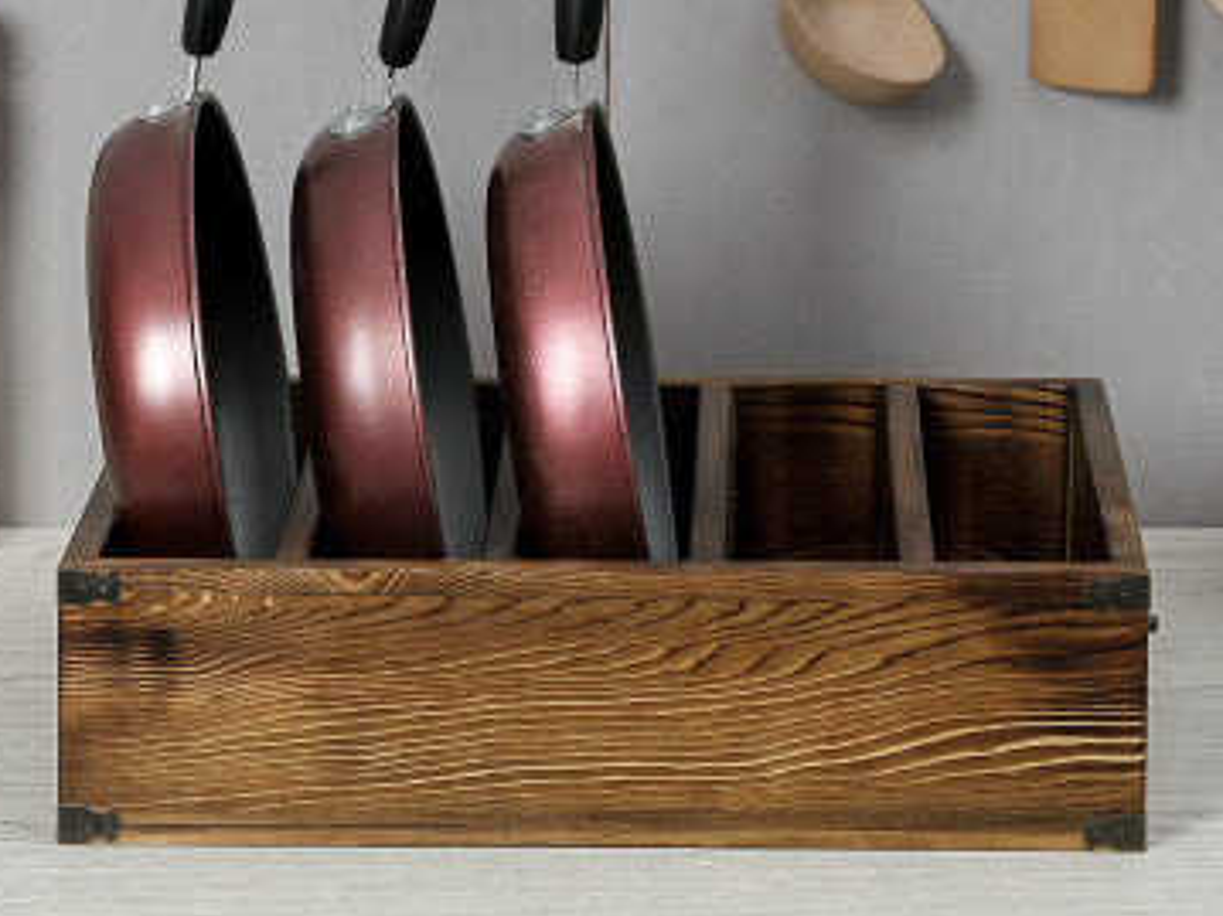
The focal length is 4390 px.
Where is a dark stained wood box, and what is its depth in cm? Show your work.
Pixel: (662, 686)
Opposite edges: (59, 737), (1142, 594)
Apparent span = √((1142 − 59)² + (737 − 594)²) = 1092 px
Real span ≈ 45.0 cm
Distance from the camera = focal length × real span / apparent span = 4390 × 45.0 / 1092 = 180.9 cm
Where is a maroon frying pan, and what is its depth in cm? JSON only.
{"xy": [195, 274], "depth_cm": 181.2}
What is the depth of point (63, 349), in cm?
217.0
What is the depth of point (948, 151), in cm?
214.5
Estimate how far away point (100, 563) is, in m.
1.791
